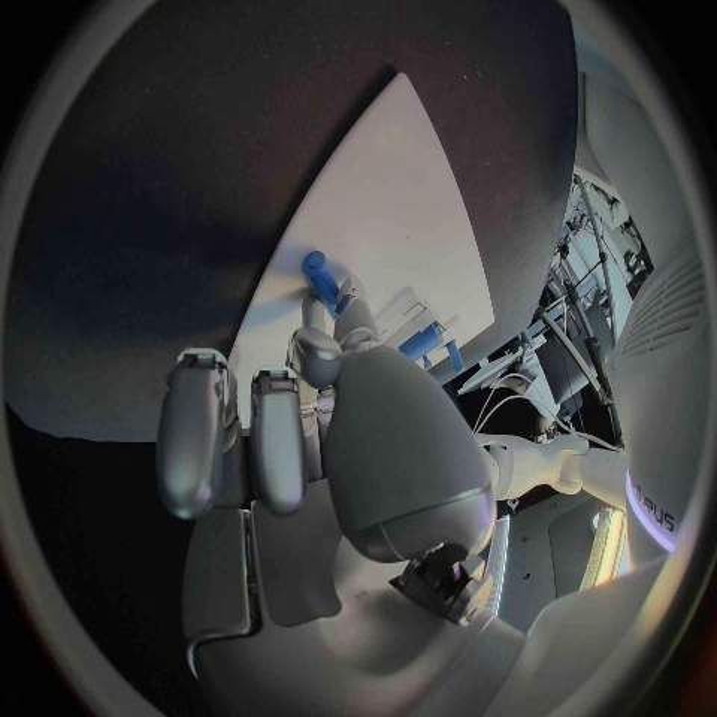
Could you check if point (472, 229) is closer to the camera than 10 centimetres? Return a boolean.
false
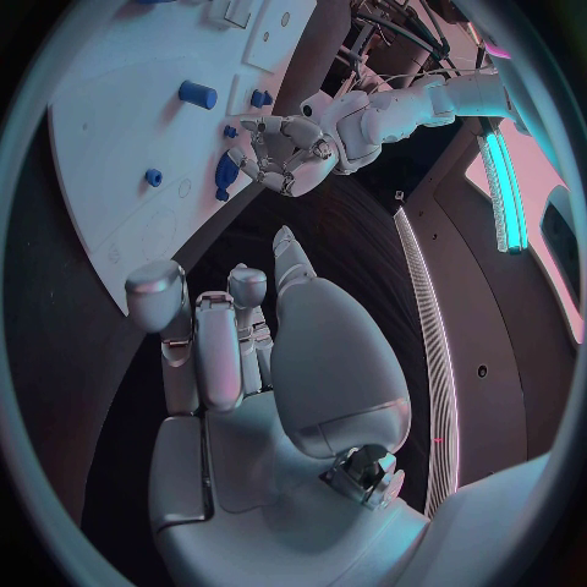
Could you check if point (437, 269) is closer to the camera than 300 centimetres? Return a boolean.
true
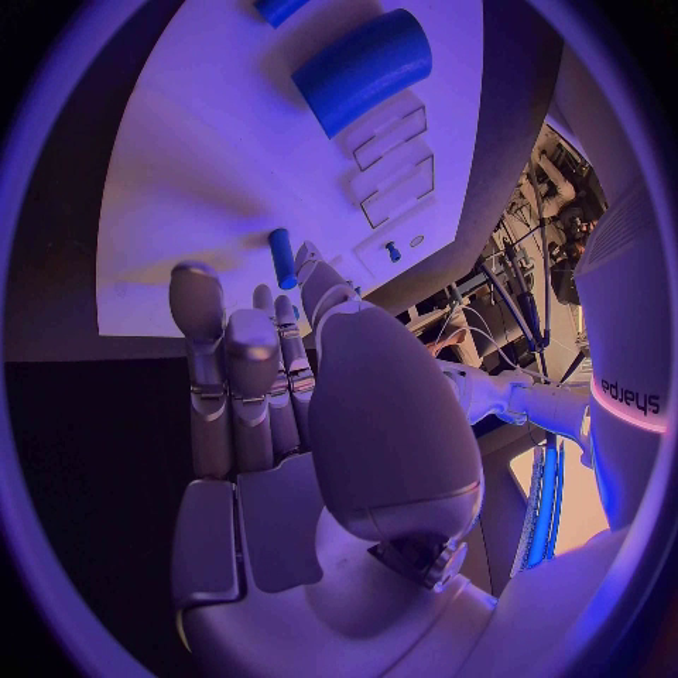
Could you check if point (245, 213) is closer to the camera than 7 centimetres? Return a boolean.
false
